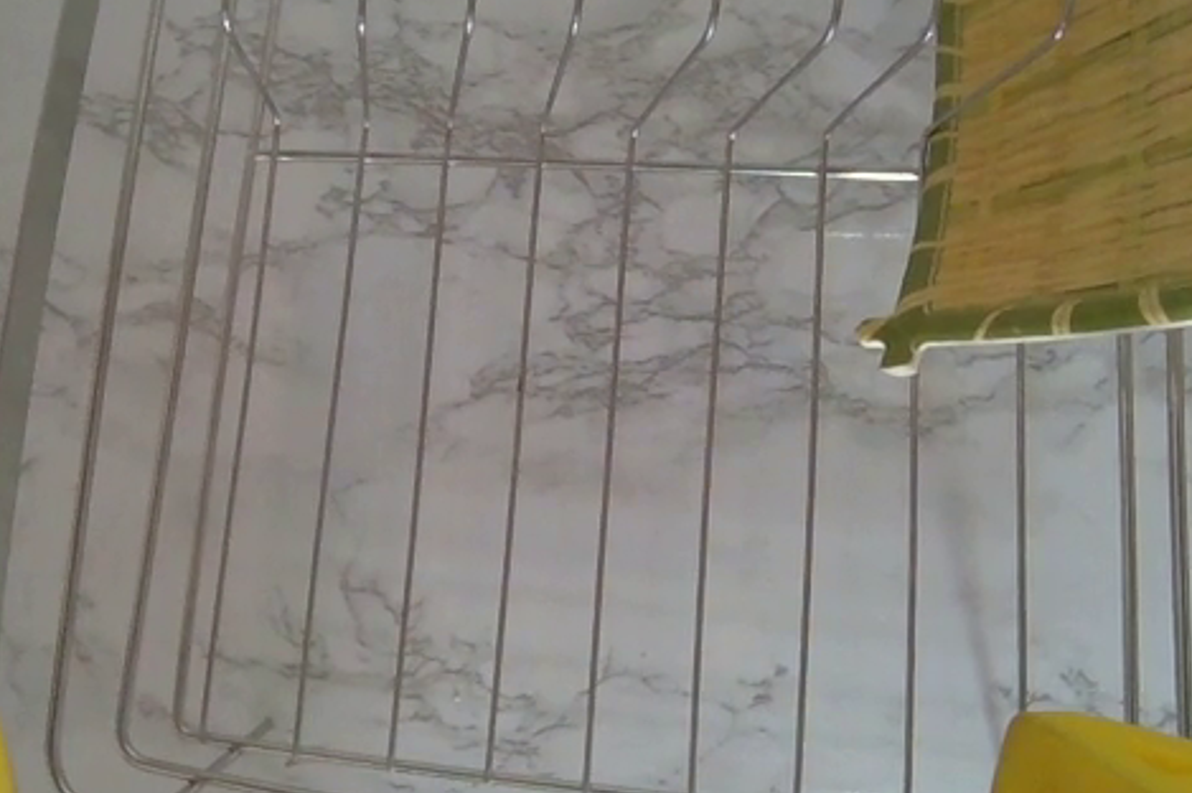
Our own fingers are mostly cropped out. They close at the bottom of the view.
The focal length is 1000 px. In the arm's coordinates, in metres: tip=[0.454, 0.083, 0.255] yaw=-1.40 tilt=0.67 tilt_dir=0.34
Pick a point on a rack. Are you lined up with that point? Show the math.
Rack: at (522, 522)
Spot straight below the gripper: (604, 653)
Error right in the picture ≈ -0.026 m
Error up in the picture ≈ 0.042 m
Picture right, in the arm's axes = (cos(yaw), sin(yaw)) = (cos(-1.40), sin(-1.40)) = (0.170, -0.985)
Picture up, in the arm's axes = (-sin(yaw), cos(yaw)) = (0.985, 0.170)
Move = error right * picture right + error up * picture up = -0.026 * (0.170, -0.985) + 0.042 * (0.985, 0.170) = (0.037, 0.033) m
Target = tip + move = (0.454, 0.083) + (0.037, 0.033) = (0.491, 0.116) m
Length of the move = sqrt(0.037^2 + 0.033^2) = 0.050 m
Lined up (within 0.02 m)? 0.050 >= 0.02, so no
